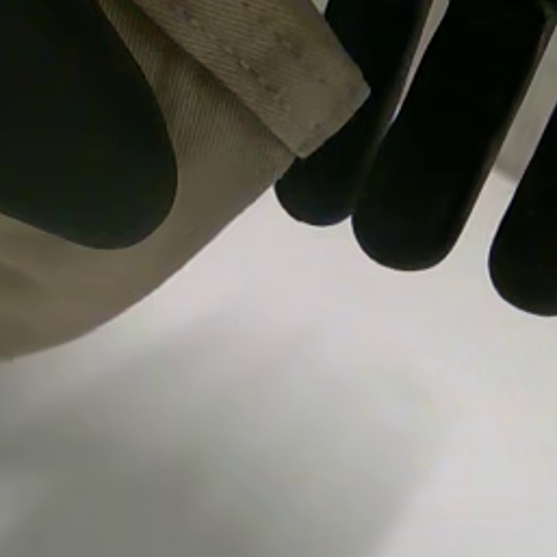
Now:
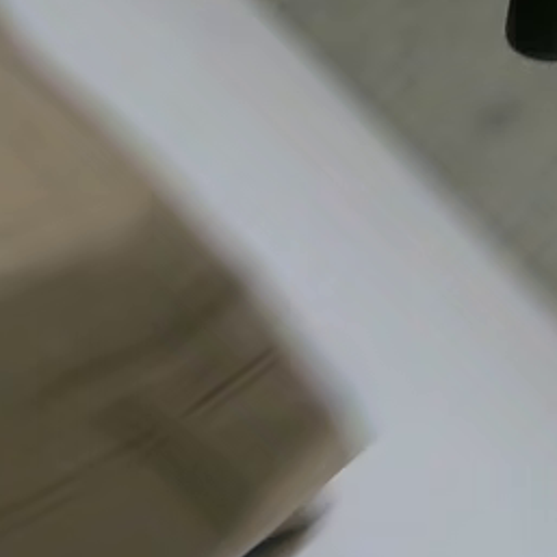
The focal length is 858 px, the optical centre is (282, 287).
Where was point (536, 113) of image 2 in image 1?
out of view
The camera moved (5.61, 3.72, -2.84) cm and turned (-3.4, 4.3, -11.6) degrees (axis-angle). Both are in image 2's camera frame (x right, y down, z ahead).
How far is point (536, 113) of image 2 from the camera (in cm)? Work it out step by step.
Match in image 1: out of view, so can't triangulate
Depth by eye ≈ 62.5 cm
